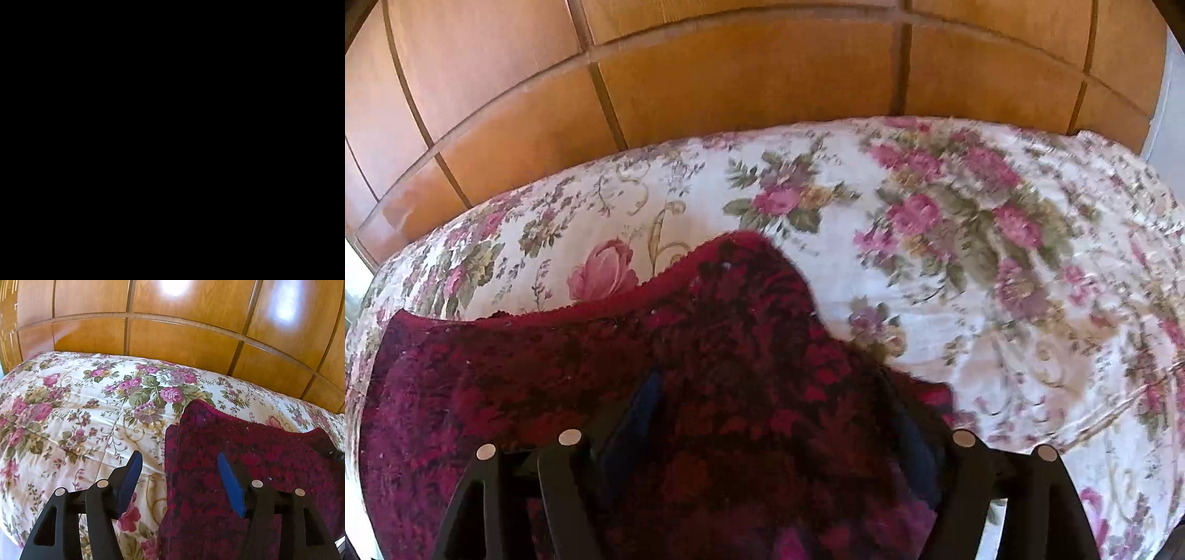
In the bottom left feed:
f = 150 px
the point at x=66, y=371 distance to camera:
35.7 centimeters
closest to lens, the glossy wooden panelled headboard at x=181, y=343 or the floral bedspread at x=55, y=423:
the floral bedspread
camera range to the point at x=141, y=509:
16.8 centimeters
